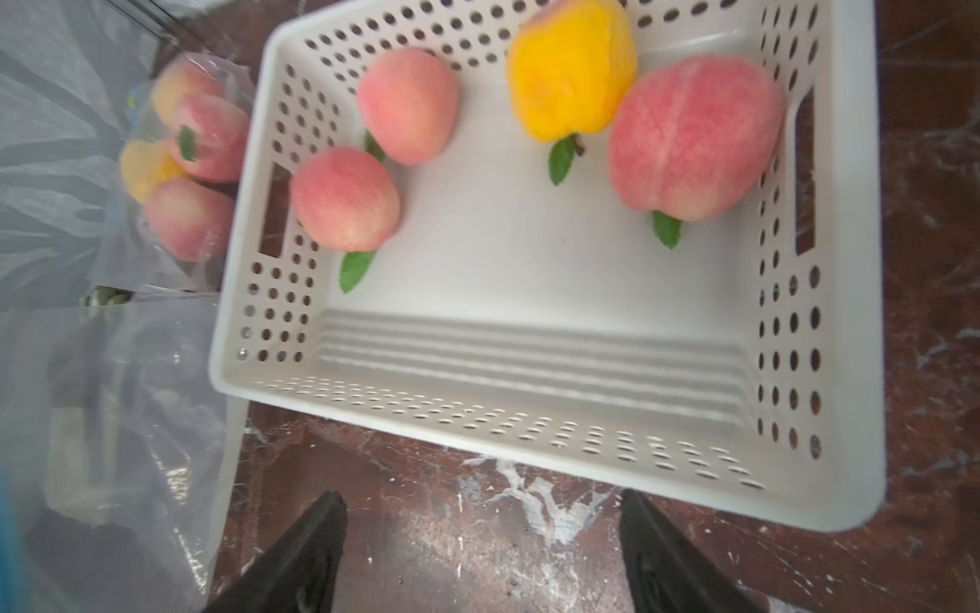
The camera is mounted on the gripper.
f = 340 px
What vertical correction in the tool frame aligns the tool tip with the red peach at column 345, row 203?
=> The gripper's vertical error to the red peach at column 345, row 203, expressed in its own frame, is 4.3 cm up.
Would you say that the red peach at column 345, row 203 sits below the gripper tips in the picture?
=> No.
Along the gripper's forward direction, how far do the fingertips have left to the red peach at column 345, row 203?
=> The approach depth from the fingertips to the red peach at column 345, row 203 is about 17.8 cm.
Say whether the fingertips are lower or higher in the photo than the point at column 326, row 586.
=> The fingertips are higher in the photo.
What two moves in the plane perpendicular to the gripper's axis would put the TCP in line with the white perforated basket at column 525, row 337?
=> Aligning the claw with the white perforated basket at column 525, row 337 in the gripper's frame takes 3.1 cm right and 3.6 cm down.
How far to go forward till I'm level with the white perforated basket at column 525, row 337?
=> The white perforated basket lies ahead of the gripper tips, along the gripper axis, by 14.4 cm.
